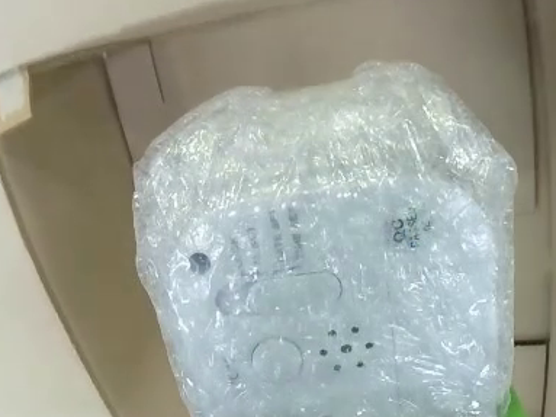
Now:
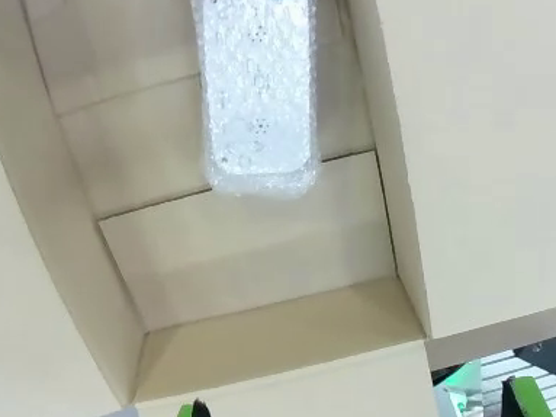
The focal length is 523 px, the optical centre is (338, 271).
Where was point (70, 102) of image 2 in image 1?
hidden
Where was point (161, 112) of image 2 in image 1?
hidden
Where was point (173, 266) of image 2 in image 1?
hidden
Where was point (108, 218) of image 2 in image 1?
hidden
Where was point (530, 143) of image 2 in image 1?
out of view
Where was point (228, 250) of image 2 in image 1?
hidden
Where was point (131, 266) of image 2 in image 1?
hidden
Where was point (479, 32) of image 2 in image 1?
out of view
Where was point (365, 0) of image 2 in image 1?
out of view
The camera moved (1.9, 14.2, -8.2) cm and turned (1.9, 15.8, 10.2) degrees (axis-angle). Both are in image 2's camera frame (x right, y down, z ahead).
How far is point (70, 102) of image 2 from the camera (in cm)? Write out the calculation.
In image 1: hidden, so can't triangulate
Estimated depth ≈ 37.1 cm
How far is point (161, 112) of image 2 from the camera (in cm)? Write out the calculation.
In image 1: hidden, so can't triangulate
Estimated depth ≈ 38.9 cm
